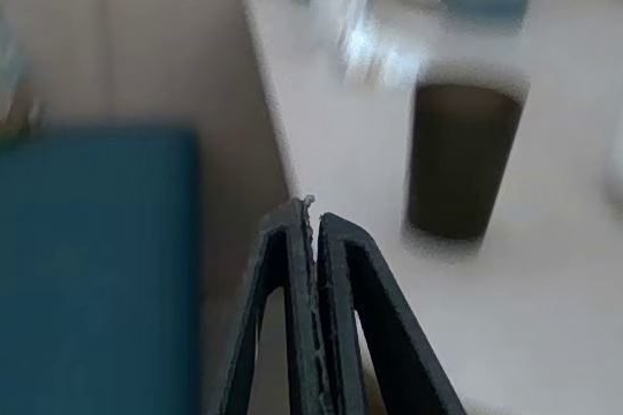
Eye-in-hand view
> For a two-finger grasp, how wide is the black cup?
6.4 cm.
> What is the distance between the camera and the black cup?
48.9 cm.
> The black cup — how long is it?
10.8 cm.
